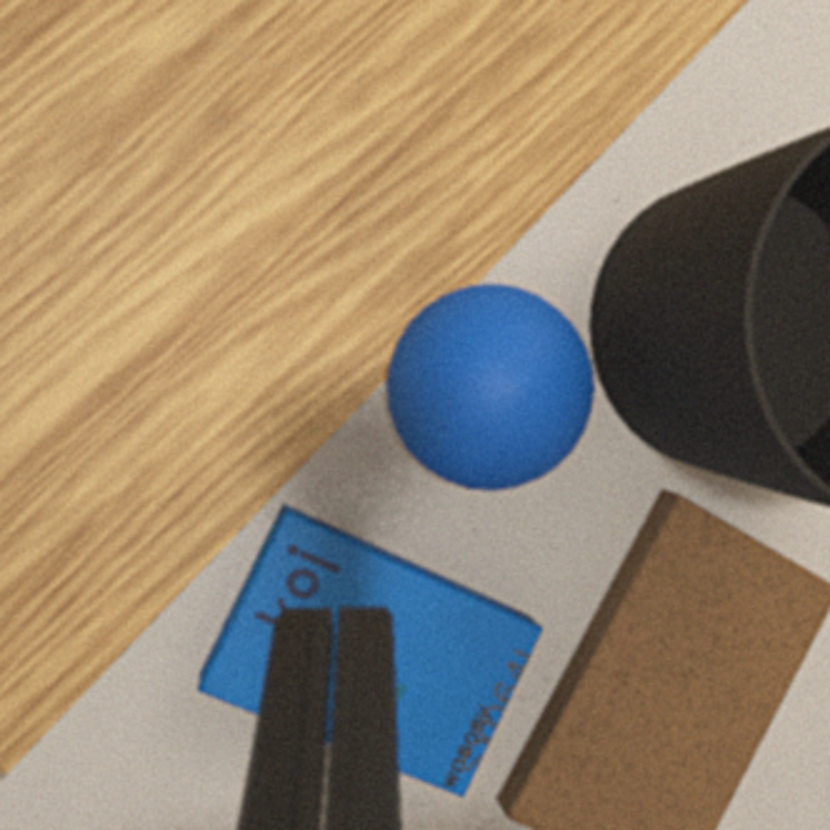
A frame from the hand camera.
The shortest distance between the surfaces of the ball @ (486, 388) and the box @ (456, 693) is 0.026 m.
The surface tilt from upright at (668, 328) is 1 degree.
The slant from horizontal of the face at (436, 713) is 0 degrees.
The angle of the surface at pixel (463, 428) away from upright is 55 degrees.
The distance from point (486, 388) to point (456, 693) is 0.088 m.
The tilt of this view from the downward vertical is 12 degrees.
